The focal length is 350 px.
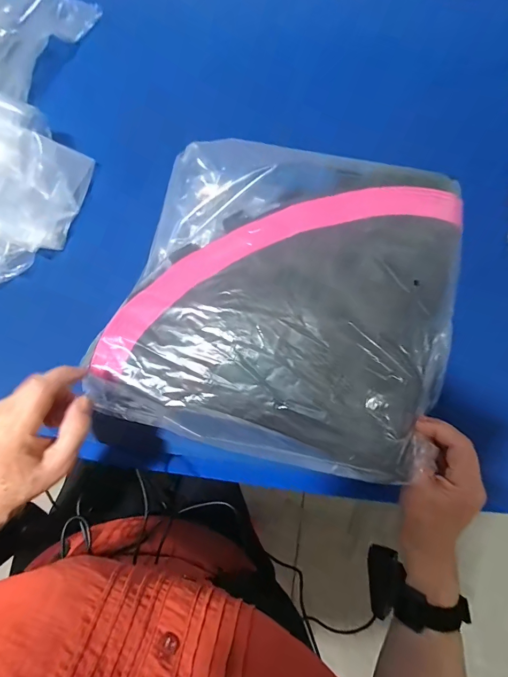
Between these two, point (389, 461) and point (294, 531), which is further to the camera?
point (294, 531)

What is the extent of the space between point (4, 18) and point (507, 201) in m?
0.924

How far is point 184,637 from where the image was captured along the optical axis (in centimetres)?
23.2

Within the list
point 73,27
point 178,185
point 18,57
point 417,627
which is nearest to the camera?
point 417,627

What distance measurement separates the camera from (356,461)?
0.371 meters

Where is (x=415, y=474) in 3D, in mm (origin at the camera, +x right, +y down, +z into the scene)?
(173, 148, 396)

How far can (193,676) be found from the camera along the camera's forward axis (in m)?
0.216

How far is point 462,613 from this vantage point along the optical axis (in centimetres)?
37.1

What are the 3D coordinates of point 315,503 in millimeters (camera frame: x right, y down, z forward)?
(182, 505, 1089)

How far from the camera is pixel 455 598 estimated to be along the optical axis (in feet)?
1.208

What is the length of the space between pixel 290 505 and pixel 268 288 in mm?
936

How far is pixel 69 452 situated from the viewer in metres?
0.310

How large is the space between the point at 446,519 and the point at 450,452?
2.70 inches

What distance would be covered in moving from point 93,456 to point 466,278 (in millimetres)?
641

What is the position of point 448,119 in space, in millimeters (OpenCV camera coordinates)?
(323, -366, 620)

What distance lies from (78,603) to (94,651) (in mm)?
29

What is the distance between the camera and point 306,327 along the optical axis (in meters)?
0.364

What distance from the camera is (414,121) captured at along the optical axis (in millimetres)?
634

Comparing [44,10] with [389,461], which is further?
[44,10]

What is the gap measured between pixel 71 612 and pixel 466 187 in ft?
2.409

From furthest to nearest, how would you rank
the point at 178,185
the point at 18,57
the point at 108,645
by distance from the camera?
the point at 18,57, the point at 178,185, the point at 108,645

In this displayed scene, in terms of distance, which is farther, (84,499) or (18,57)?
(18,57)

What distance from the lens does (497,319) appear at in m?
0.564
